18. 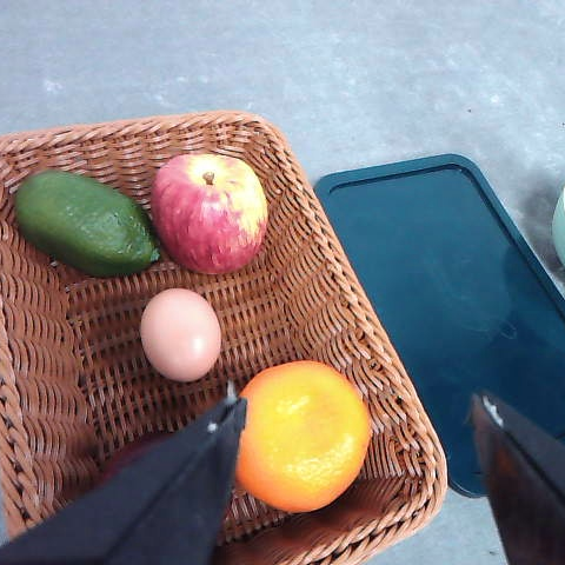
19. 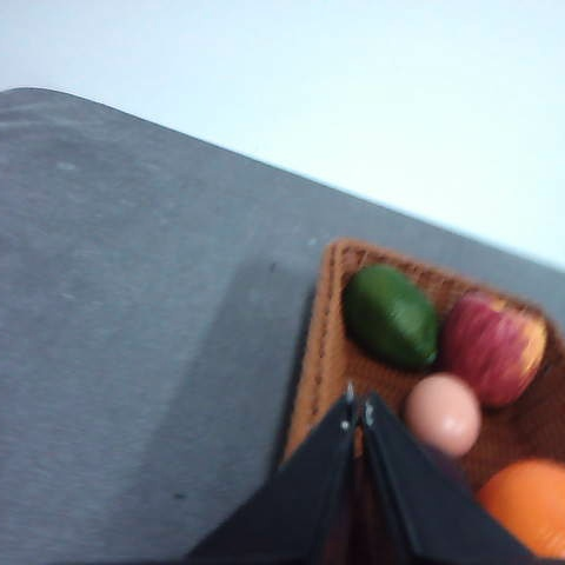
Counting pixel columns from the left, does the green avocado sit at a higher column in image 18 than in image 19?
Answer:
No.
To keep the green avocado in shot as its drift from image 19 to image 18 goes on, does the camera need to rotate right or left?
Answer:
Left.
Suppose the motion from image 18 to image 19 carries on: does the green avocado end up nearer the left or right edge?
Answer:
Right.
